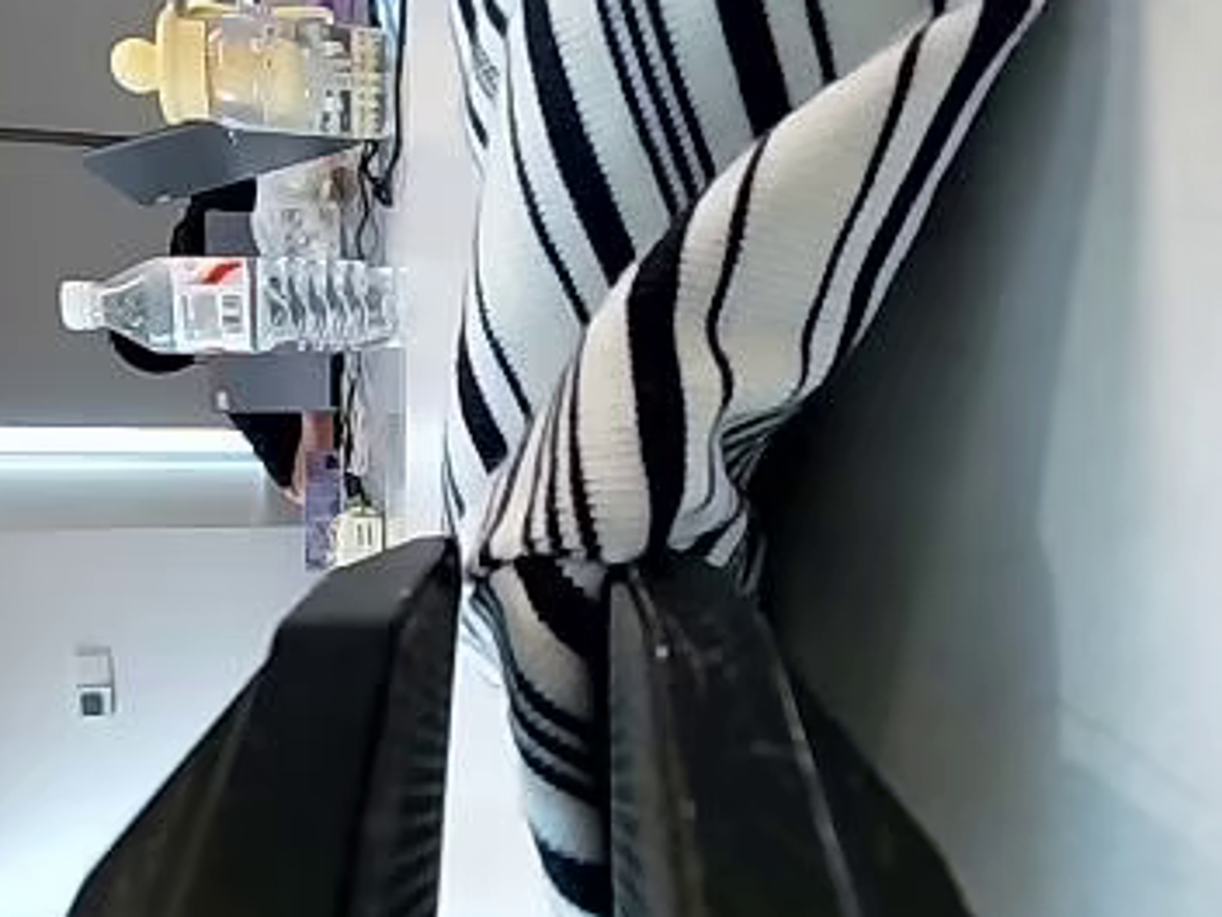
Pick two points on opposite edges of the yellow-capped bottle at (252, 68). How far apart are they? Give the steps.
Physical span ≈ 8.3 cm
Endpoints: (247, 126), (258, 8)
Span in the image = sqrt((258 - 247)^2 + (126 - 8)^2) = 119 px
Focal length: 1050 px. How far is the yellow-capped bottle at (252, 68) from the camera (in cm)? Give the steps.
Depth = focal length * physical span / span in the image = 1050 * 8.3 / 119 = 73.2 cm
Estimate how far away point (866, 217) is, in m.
0.081
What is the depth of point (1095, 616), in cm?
8.6
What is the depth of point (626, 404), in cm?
8.4
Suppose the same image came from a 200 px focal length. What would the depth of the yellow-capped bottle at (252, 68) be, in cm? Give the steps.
Depth = focal length * physical span / span in the image = 200 * 8.3 / 119 = 13.9 cm
